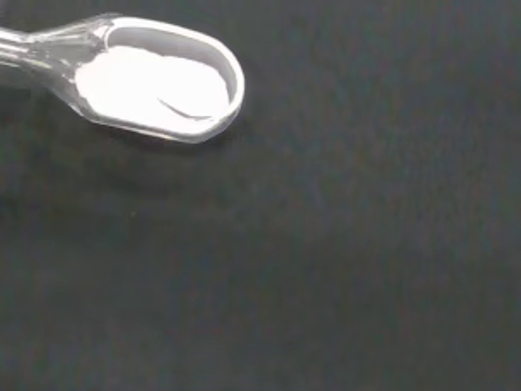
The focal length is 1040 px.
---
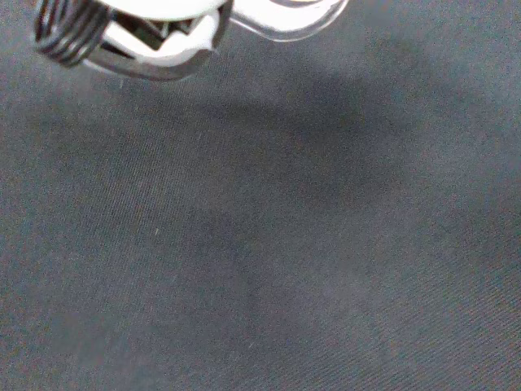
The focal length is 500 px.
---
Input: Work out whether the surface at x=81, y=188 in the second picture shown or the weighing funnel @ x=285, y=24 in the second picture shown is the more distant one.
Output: the weighing funnel @ x=285, y=24 in the second picture shown
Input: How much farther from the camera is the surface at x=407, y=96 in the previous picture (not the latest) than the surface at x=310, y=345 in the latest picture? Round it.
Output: 9 inches
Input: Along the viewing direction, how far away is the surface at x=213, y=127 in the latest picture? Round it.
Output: ~6 inches
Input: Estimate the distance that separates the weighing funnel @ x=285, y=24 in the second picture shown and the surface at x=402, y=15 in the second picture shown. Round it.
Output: ~2 inches
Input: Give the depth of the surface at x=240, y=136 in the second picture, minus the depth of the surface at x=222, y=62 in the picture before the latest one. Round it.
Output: -7 inches
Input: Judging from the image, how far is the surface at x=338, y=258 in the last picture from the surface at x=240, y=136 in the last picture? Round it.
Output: ~2 inches
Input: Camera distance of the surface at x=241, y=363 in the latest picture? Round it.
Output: ~5 inches
